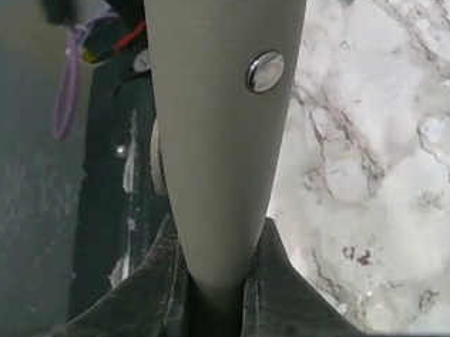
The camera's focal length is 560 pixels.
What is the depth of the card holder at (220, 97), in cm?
8.3
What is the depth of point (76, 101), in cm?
59.7
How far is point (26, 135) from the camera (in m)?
0.617
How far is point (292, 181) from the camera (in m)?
0.401
